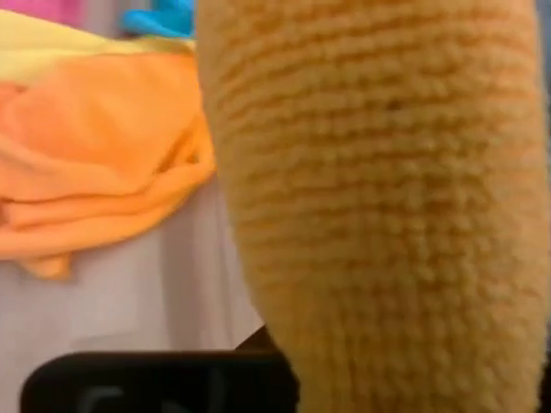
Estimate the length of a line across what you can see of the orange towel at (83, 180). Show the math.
Actual span ≈ 15.4 cm
Edges: (60, 64), (96, 246)
Span in the image = √((96 - 60)² + (246 - 64)²) = 186 px
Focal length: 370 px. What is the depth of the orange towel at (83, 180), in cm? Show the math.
Depth = focal length × actual span / span in the image = 370 × 15.4 / 186 = 30.6 cm
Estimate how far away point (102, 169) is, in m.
0.289
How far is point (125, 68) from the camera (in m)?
0.332
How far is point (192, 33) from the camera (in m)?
0.371
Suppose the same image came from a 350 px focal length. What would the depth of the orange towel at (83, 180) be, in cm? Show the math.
Depth = focal length × actual span / span in the image = 350 × 15.4 / 186 = 29.0 cm
